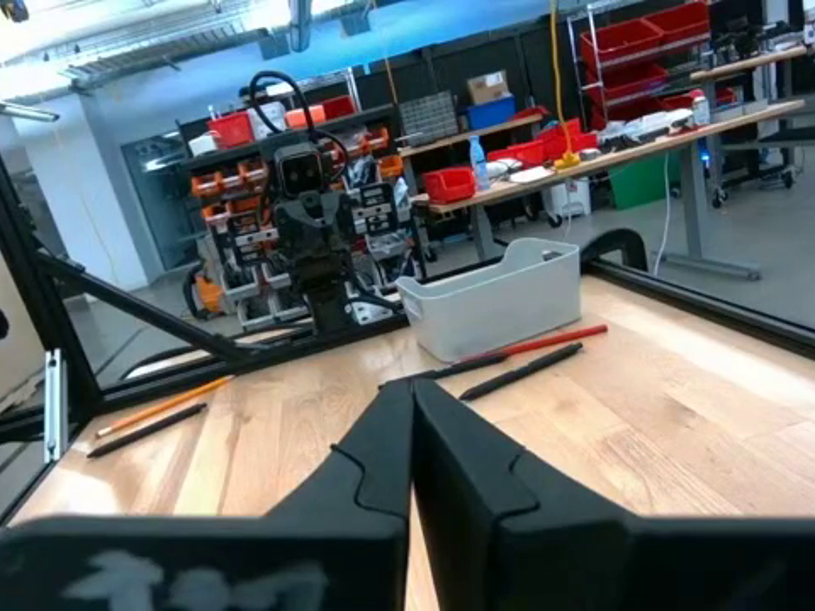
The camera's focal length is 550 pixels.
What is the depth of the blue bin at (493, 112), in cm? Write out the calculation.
Actual size ≈ 37.7 cm
Edge pixels: (469, 119), (515, 107)
Size in the image = √((515 - 469)² + (119 - 107)²) = 48 px
Depth = focal length · actual size / size in the image = 550 · 37.7 / 48 = 432.0 cm
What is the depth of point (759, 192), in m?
3.959
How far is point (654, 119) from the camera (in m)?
2.688
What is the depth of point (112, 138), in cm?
494.2
